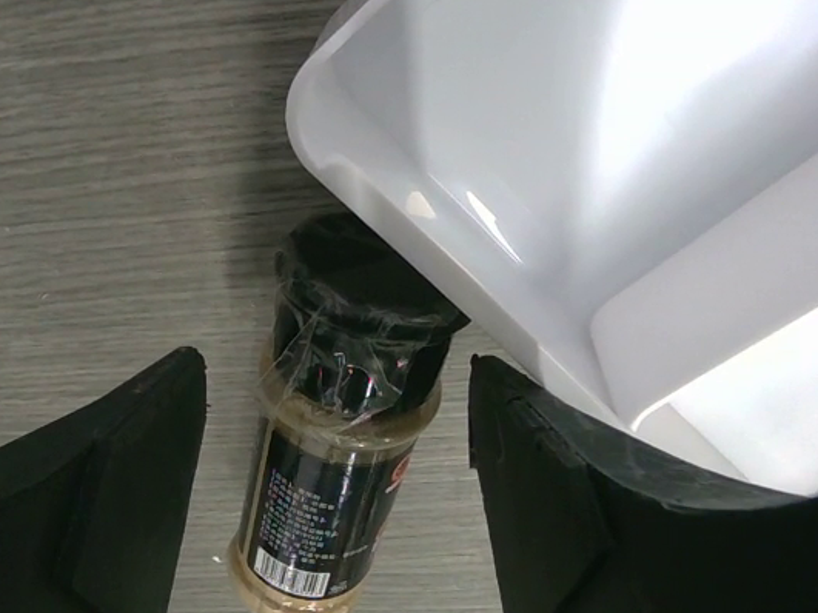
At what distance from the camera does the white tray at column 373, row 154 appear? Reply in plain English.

Roughly 11.2 cm.

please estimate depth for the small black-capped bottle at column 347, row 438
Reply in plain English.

The depth is 13.1 cm.

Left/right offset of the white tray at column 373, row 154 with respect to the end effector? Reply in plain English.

Should be 0.7 cm right.

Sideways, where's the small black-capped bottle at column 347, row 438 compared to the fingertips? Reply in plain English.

My estimate is 0.3 cm right.

